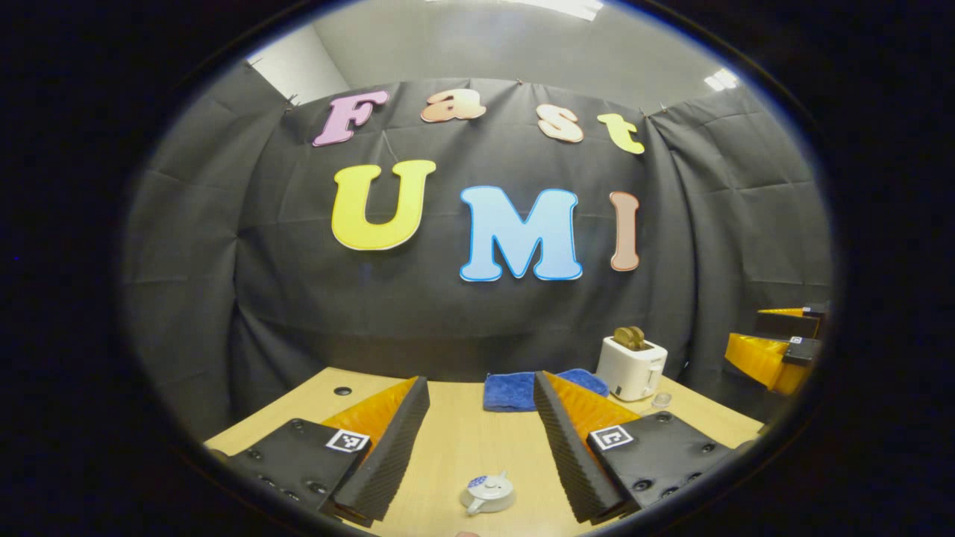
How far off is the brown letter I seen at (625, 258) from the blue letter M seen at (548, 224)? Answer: 0.33 metres
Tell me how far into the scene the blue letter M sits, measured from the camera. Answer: 0.69 metres
